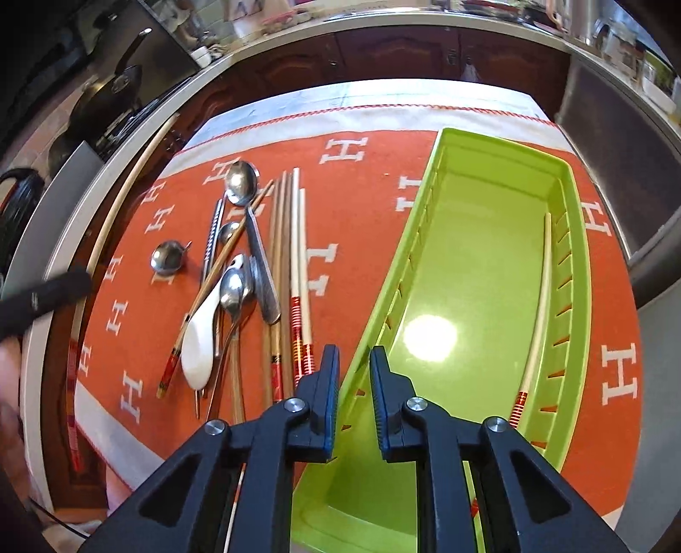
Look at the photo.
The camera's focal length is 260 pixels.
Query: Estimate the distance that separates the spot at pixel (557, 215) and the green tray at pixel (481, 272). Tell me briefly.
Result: Somewhere around 3.7 inches.
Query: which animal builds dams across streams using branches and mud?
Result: beavers build dams out of branches and mud.
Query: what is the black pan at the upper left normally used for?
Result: cooking or frying food
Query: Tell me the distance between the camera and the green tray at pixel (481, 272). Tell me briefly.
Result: Approximately 6.5 inches.
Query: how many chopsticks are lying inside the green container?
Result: there is one chopstick in it.
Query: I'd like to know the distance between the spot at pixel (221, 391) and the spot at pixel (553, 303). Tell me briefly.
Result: approx 9.8 inches
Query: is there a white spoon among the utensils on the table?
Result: yes, there is
